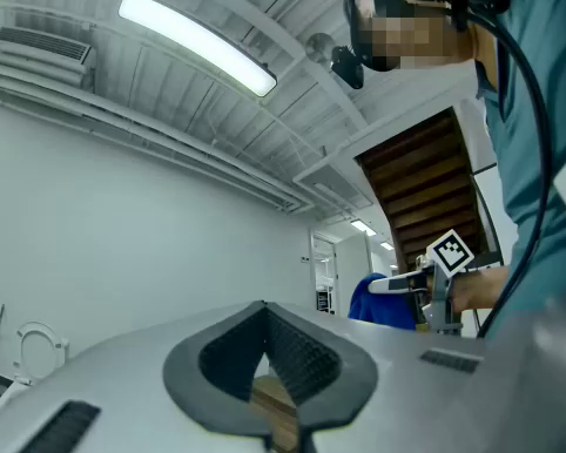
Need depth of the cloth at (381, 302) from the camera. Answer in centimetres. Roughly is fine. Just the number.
31

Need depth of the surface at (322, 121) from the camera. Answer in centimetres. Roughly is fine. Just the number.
174

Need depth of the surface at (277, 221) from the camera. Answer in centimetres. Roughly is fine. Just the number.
274

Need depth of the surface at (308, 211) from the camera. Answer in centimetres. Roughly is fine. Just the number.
345

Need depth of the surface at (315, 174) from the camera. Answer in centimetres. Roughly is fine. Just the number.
258

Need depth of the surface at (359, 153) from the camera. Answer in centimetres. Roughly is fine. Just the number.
188

